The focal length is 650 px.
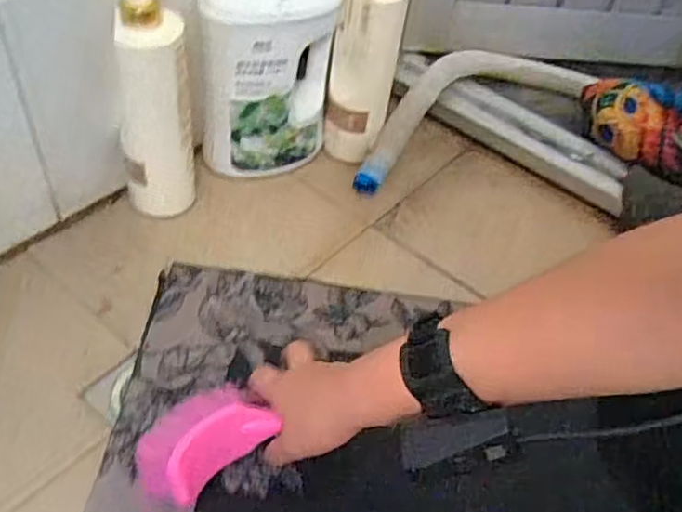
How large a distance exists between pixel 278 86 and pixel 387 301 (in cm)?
26.0

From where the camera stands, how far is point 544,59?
1.000 m

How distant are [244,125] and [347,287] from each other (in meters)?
0.221

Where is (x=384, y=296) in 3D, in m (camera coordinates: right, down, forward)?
(0.046, 0.045, 0.694)

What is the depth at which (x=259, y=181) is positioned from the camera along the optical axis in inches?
31.45

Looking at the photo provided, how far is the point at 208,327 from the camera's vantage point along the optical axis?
0.637 metres

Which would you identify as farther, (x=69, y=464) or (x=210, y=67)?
(x=210, y=67)

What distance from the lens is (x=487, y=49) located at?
38.33 inches

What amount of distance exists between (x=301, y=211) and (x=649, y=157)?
0.439 metres

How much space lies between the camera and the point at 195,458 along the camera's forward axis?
49.3 centimetres

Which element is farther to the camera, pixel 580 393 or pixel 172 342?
pixel 172 342

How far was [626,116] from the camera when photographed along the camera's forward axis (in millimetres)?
853

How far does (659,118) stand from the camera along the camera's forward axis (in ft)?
2.752

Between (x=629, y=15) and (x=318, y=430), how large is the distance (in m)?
0.838

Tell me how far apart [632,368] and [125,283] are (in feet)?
1.664

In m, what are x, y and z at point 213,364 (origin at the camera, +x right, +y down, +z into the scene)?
(-0.122, 0.104, 0.610)

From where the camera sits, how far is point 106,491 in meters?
0.520

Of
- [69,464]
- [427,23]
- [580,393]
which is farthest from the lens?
[427,23]

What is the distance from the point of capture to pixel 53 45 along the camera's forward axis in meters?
0.646

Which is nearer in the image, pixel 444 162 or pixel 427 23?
pixel 444 162

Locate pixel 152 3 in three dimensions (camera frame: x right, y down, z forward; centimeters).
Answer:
(-16.5, -22.0, 57.7)

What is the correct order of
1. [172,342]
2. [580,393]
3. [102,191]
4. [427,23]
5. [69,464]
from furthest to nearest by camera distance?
[427,23], [102,191], [172,342], [69,464], [580,393]

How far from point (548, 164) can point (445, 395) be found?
0.535 m
